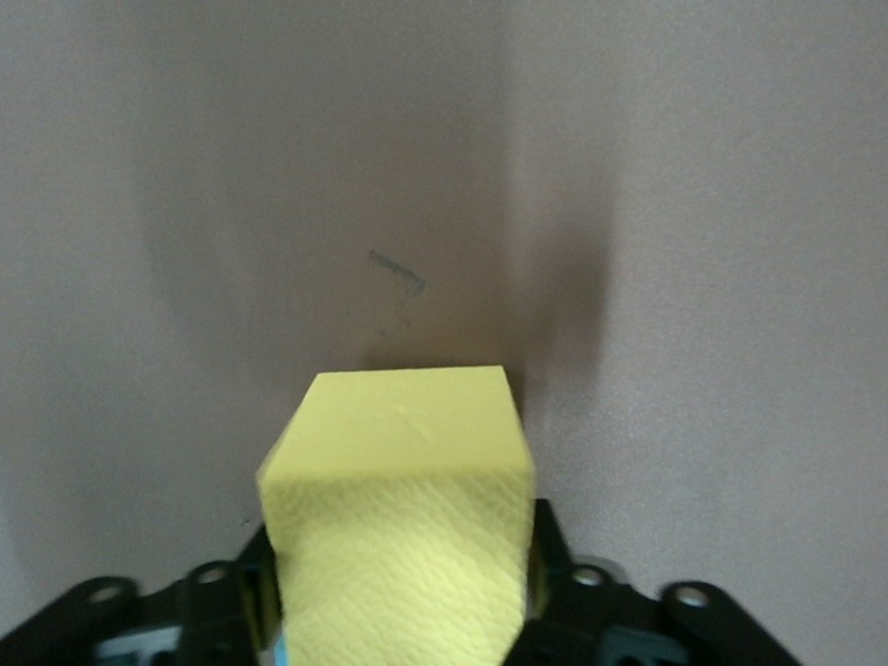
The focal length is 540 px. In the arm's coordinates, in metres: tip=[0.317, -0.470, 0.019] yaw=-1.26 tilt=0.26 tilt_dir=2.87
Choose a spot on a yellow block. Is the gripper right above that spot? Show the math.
Yellow block: at (400, 500)
Spot straight below the gripper: (414, 542)
Offset right in the image ≈ 0.005 m, after correcting for the viewing angle (in raw pixels, the point is left of the landing spot)
Offset up in the image ≈ 0.039 m
Image right, in the arm's axes = (cos(yaw), sin(yaw)) = (cos(-1.26), sin(-1.26)) = (0.306, -0.952)
Image up, in the arm's axes = (-sin(yaw), cos(yaw)) = (0.952, 0.306)
Move = offset right · image right + offset up · image up = 0.005 · (0.306, -0.952) + 0.039 · (0.952, 0.306) = (0.039, 0.007) m
Goal = tip + move = (0.317, -0.470) + (0.039, 0.007) = (0.356, -0.463) m
Distance to move = √(0.039² + 0.007²) = 0.040 m
Lined up (within 0.02 m)? 0.040 ≥ 0.02, so no
